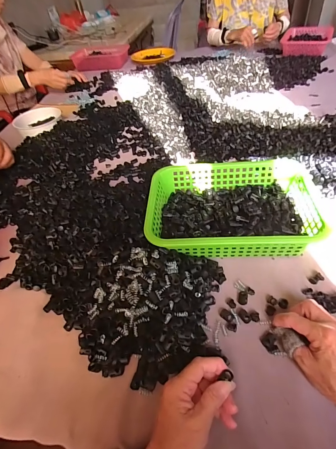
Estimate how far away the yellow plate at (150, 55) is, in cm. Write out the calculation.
Opposite edges: (131, 60), (175, 51)
True span ≈ 24.7 cm
Apparent span = √((175 − 131)² + (60 − 51)²) = 45 px
Focal length ≈ 270 px
Distance from the camera = focal length × true span / apparent span = 270 × 24.7 / 45 = 148.2 cm
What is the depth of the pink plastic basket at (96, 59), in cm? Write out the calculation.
Opposite edges: (71, 58), (128, 55)
True span ≈ 32.4 cm
Apparent span = √((128 − 71)² + (58 − 55)²) = 57 px
Distance from the camera = focal length × true span / apparent span = 270 × 32.4 / 57 = 153.5 cm
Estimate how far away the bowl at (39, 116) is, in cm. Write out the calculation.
Opposite edges: (15, 128), (61, 111)
True span ≈ 17.7 cm
Apparent span = √((61 − 15)² + (128 − 111)²) = 49 px
Distance from the camera = focal length × true span / apparent span = 270 × 17.7 / 49 = 97.5 cm
